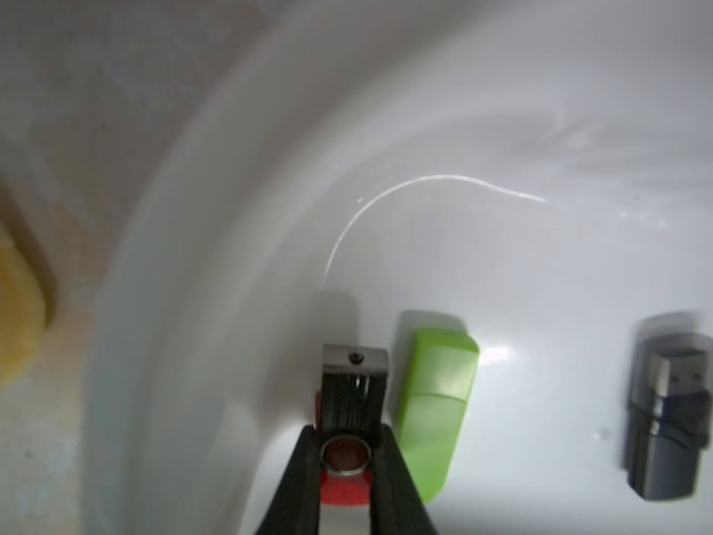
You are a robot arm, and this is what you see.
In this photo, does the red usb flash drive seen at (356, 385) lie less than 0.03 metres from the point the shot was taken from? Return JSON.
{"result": false}

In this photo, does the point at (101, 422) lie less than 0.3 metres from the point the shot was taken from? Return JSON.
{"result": true}

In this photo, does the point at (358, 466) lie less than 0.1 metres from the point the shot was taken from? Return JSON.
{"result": true}

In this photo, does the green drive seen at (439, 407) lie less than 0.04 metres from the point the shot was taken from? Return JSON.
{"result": false}

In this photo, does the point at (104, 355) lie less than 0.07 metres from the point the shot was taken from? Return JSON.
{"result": false}

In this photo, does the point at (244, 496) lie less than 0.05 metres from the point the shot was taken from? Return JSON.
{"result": false}

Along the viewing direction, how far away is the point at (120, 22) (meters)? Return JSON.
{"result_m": 0.074}

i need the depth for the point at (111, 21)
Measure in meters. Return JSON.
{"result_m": 0.074}

